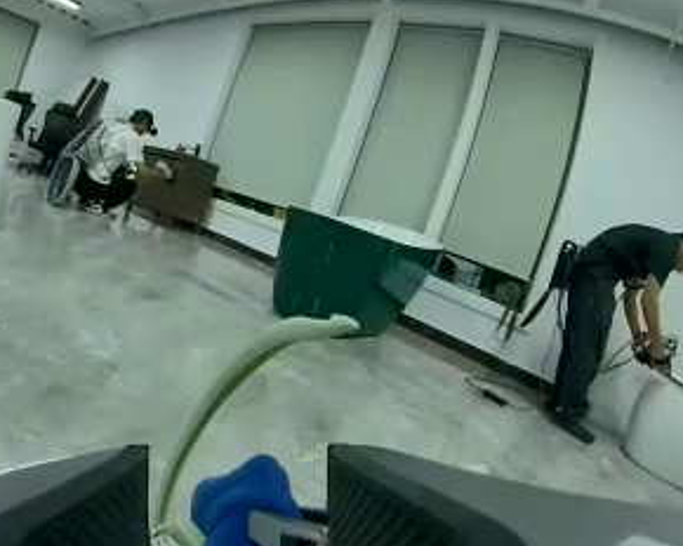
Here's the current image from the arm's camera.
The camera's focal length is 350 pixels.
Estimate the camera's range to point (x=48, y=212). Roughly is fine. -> 71 inches
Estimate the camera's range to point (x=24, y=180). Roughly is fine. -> 109 inches
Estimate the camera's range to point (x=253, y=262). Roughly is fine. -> 118 inches
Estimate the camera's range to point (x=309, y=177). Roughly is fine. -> 132 inches
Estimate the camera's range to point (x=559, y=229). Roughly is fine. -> 99 inches
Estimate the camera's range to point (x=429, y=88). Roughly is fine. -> 117 inches
